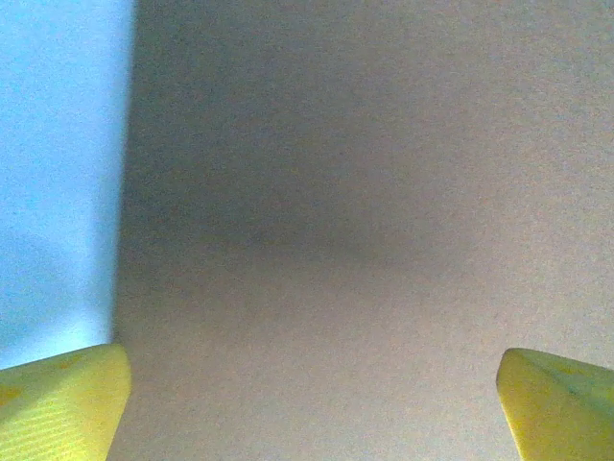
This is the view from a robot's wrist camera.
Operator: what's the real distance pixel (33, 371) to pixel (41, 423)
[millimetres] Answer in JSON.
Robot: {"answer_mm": 14}
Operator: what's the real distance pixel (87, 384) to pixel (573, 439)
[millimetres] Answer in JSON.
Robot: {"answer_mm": 96}
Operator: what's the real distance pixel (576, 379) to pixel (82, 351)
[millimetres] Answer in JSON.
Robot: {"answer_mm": 104}
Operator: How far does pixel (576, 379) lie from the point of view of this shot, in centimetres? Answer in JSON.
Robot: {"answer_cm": 7.2}
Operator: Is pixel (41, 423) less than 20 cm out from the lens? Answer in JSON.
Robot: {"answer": true}
